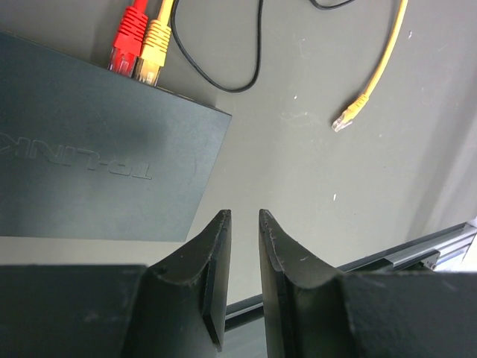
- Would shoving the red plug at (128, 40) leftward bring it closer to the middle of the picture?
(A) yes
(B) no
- (B)
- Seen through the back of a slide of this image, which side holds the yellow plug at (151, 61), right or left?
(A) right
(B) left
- (A)
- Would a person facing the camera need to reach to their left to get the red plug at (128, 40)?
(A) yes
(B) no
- (B)
